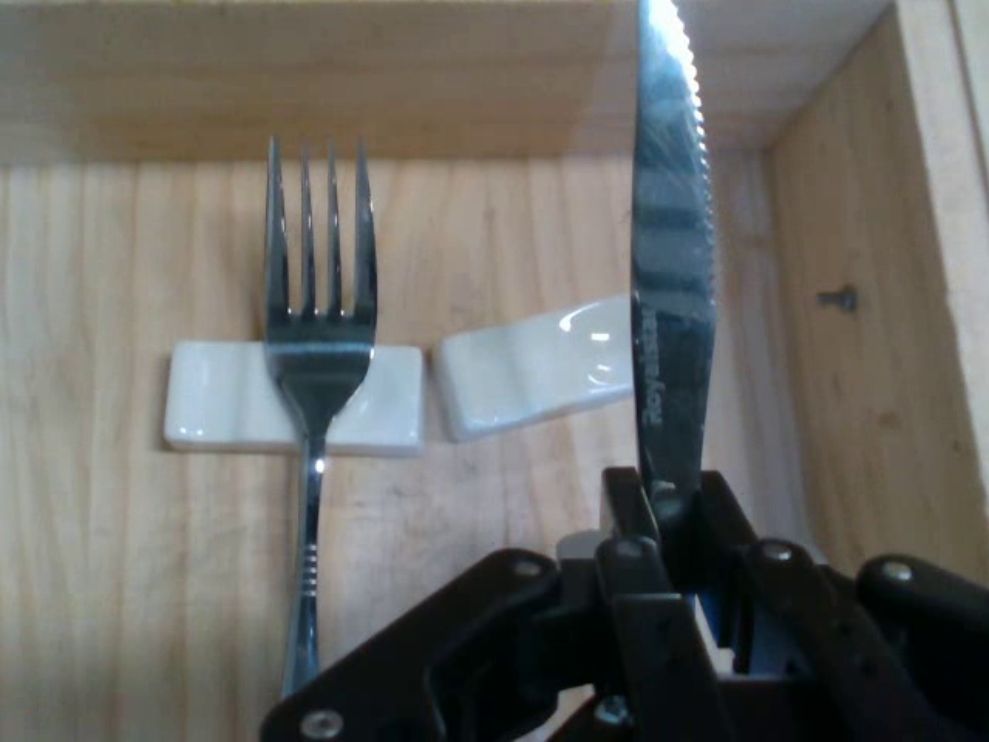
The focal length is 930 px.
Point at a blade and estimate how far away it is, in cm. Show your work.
Location: (674, 280)
Edges: (631, 250), (714, 250)
Size in the image = 714 - 631 = 83 px
Physical size ≈ 1.5 cm
Distance from the camera = focal length × physical size / size in the image = 930 × 1.5 / 83 = 16.8 cm
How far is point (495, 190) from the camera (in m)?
0.321
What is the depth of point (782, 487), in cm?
30.3
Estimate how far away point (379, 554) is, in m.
0.286
